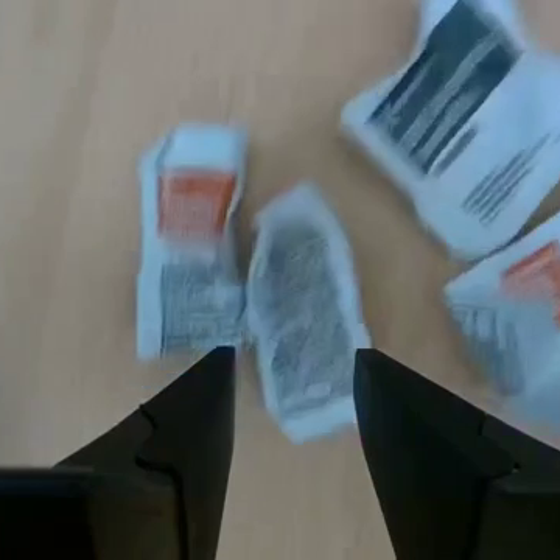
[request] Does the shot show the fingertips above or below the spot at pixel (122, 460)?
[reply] above
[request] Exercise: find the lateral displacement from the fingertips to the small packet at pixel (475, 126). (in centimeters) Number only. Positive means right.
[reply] 4.7
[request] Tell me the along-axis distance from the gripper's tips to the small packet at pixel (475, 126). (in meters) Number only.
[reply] 0.027
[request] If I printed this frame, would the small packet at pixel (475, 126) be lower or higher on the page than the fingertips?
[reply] higher
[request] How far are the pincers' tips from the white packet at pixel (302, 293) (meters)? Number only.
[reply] 0.021
